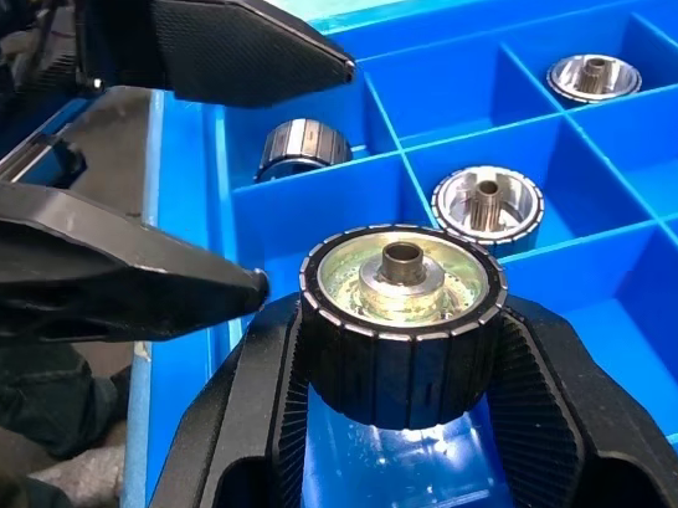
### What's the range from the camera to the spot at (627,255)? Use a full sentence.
The camera sees the spot at (627,255) at a depth of 142 mm.

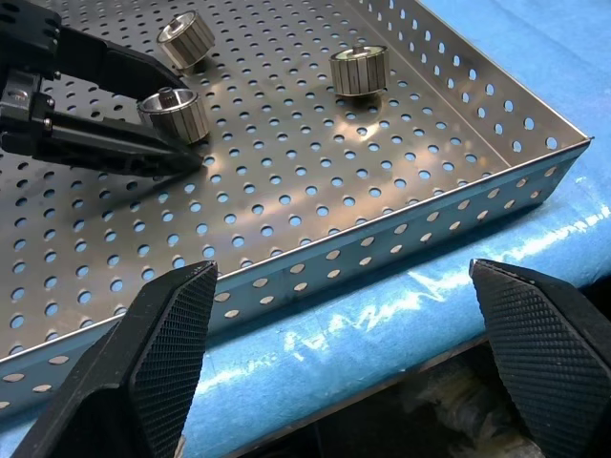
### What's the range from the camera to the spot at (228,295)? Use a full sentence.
The camera sees the spot at (228,295) at a depth of 150 mm.

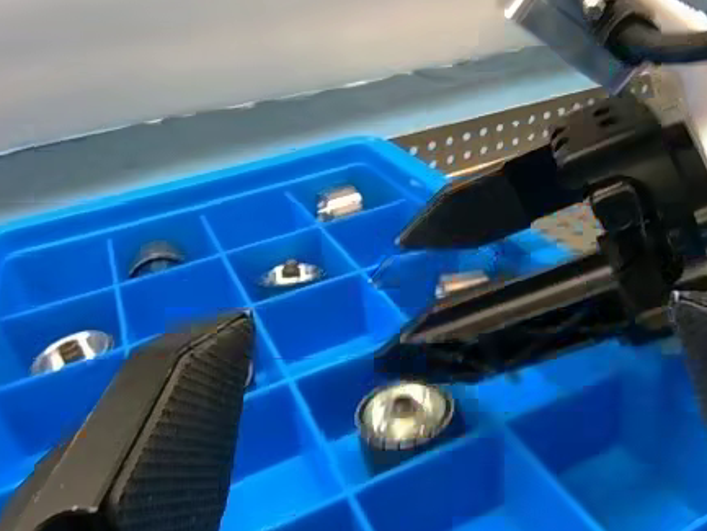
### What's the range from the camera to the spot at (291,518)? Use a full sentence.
The camera sees the spot at (291,518) at a depth of 185 mm.

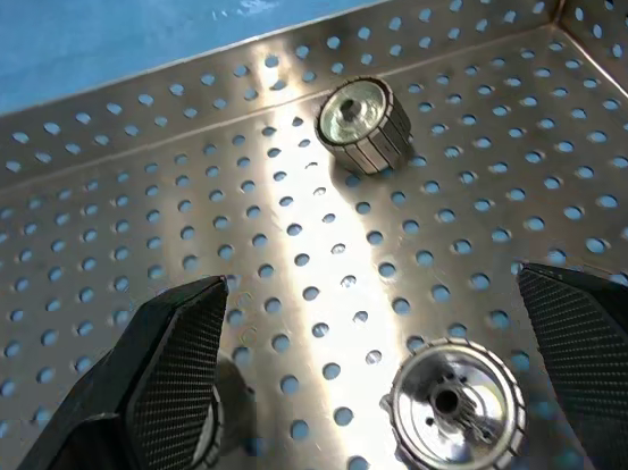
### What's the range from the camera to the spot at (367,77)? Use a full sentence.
The camera sees the spot at (367,77) at a depth of 187 mm.

